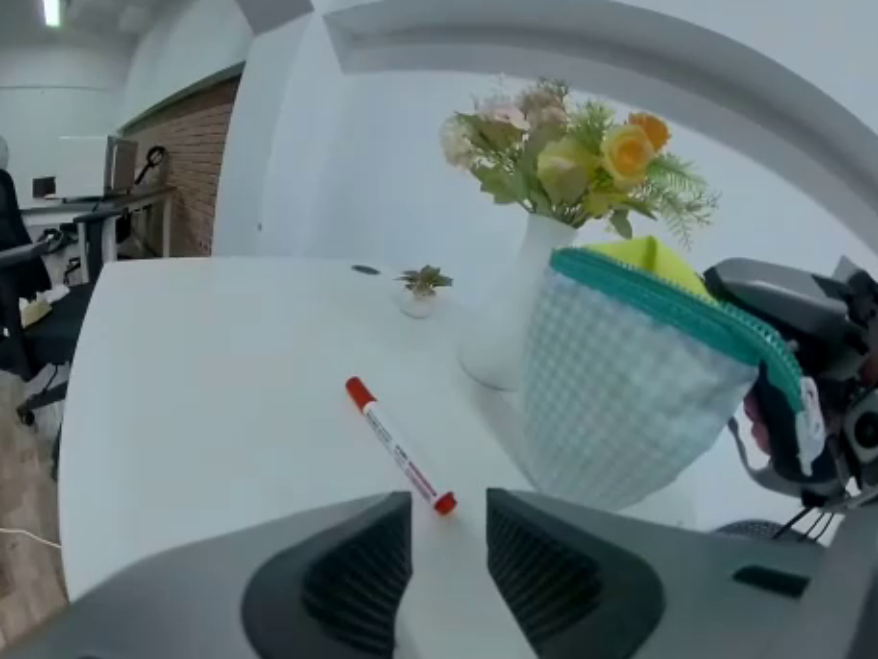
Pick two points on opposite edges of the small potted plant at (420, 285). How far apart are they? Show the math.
Actual span: about 8.5 cm
Edges: (403, 309), (434, 268)
Apparent span = sqrt((434 - 403)^2 + (309 - 268)^2) = 51 px
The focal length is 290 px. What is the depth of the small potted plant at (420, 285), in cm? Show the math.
Distance from the camera = focal length * actual span / apparent span = 290 * 8.5 / 51 = 48.3 cm
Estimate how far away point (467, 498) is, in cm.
19.6
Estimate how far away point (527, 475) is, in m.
0.232
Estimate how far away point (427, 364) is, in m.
0.351
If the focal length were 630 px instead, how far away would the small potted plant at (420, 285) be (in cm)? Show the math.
Distance from the camera = focal length * actual span / apparent span = 630 * 8.5 / 51 = 105.0 cm
